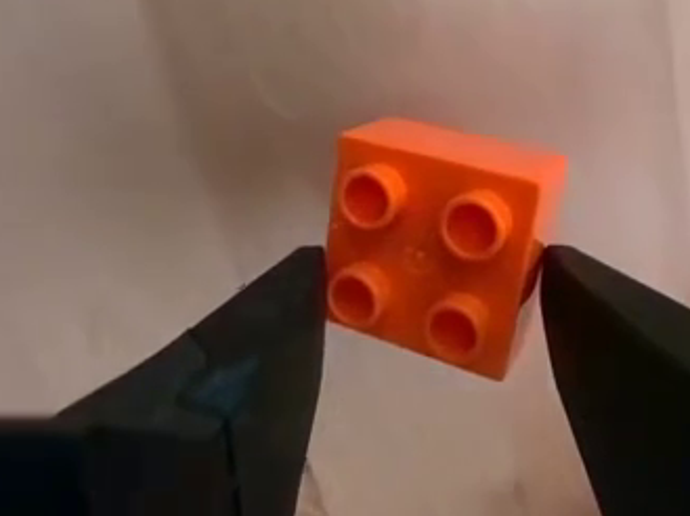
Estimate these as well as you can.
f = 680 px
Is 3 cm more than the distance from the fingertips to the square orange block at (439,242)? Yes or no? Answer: Yes.
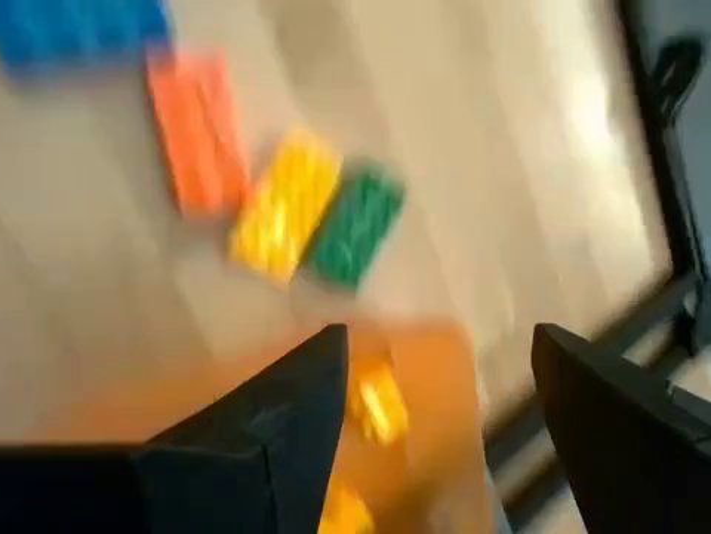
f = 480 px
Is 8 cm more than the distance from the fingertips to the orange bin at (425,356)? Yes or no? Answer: No.
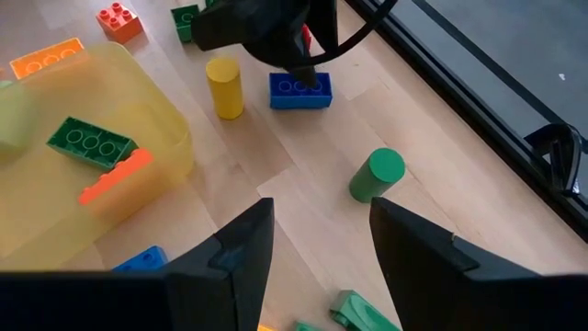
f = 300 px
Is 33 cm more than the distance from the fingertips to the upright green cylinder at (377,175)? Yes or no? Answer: Yes.
